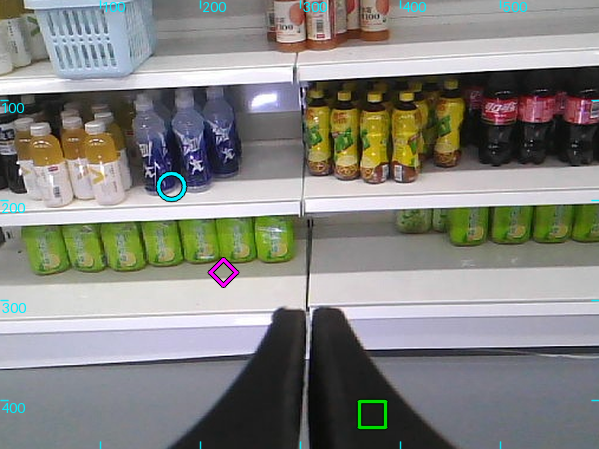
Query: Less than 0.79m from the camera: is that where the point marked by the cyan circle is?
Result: No.
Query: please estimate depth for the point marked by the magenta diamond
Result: Approx. 1.52m.
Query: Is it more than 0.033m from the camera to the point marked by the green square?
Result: Yes.
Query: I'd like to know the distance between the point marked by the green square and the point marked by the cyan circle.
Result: Approx. 1.32m.
